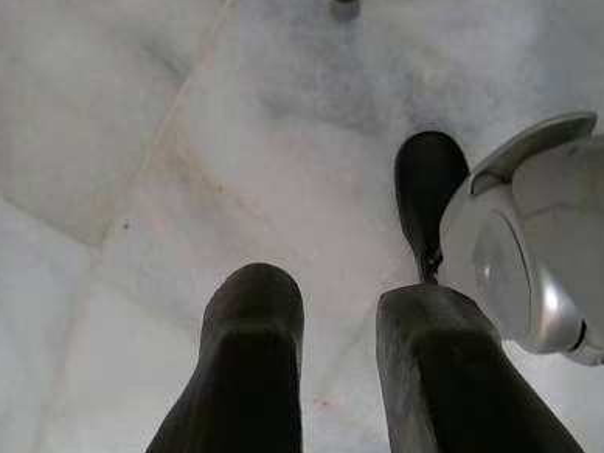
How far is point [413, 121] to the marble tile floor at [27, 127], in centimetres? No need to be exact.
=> 39 centimetres
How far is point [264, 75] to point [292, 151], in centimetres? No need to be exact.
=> 8 centimetres
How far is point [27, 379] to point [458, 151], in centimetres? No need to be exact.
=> 52 centimetres
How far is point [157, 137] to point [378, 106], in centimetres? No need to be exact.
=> 22 centimetres
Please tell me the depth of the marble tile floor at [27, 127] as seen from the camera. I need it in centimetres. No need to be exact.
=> 65 centimetres
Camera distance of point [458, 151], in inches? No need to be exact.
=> 23 inches
